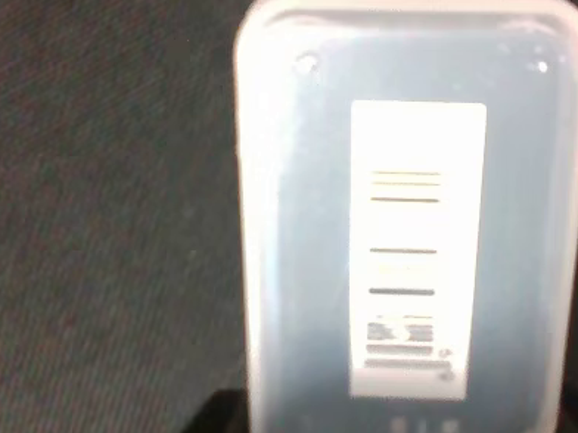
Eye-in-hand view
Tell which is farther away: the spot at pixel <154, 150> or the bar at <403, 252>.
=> I think the spot at pixel <154, 150>.
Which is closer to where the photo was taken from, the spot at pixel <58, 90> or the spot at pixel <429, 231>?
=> The nearer one is the spot at pixel <429, 231>.
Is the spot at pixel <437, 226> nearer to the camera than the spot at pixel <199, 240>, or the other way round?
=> The spot at pixel <437, 226>, it seems.
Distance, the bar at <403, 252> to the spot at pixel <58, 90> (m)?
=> Just about 0.140 m.
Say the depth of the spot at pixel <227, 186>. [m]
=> Roughly 0.212 m.
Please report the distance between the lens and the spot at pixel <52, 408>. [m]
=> Somewhere near 0.230 m.
